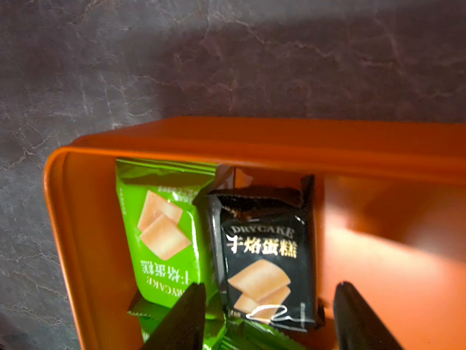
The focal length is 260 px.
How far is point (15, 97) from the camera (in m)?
0.20
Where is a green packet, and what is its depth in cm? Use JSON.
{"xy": [157, 187], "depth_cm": 11.7}
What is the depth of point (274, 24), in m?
0.11
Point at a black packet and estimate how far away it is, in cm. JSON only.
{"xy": [262, 217], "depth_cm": 11.4}
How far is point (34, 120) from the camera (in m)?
0.20
